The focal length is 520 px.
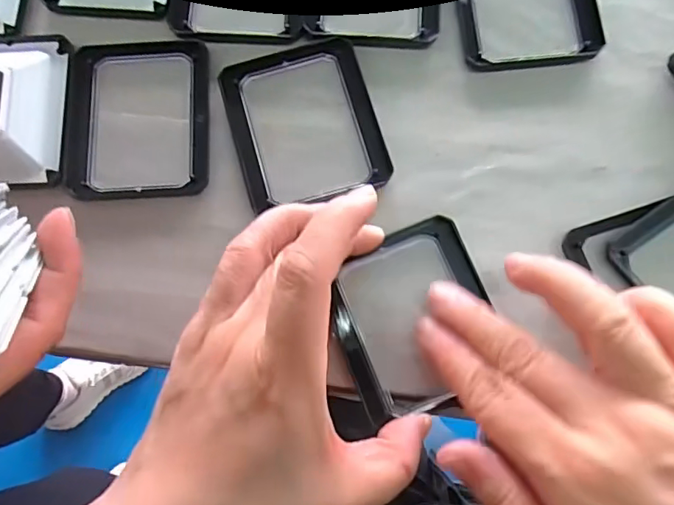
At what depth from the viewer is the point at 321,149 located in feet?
0.83

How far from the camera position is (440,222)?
0.780ft

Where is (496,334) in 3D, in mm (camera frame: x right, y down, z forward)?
(61, 31, 199)

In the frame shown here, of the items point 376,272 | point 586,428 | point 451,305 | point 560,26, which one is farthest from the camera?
point 560,26

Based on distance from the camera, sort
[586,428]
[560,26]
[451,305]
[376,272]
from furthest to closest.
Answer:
[560,26] → [376,272] → [451,305] → [586,428]

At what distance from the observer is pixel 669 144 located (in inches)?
9.55

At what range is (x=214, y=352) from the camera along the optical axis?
187 millimetres

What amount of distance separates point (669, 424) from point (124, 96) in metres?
0.27

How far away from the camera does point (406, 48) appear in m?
0.26

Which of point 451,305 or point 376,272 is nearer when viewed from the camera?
point 451,305

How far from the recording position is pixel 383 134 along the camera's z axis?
247 mm

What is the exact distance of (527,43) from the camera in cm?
26.3

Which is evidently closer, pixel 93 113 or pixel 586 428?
pixel 586 428

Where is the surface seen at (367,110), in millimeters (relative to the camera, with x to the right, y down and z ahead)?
(15, -69, 250)

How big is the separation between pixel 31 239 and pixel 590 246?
23.1cm

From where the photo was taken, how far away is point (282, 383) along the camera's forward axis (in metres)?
0.17

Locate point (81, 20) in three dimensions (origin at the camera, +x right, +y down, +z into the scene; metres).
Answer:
(-0.133, -0.121, 0.268)

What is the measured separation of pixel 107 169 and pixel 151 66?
0.06m

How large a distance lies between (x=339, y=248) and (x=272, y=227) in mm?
41

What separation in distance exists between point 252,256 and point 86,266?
0.09m

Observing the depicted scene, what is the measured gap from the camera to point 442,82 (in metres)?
0.26

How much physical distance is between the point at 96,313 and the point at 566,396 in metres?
0.20

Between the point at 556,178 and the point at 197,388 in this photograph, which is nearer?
the point at 197,388
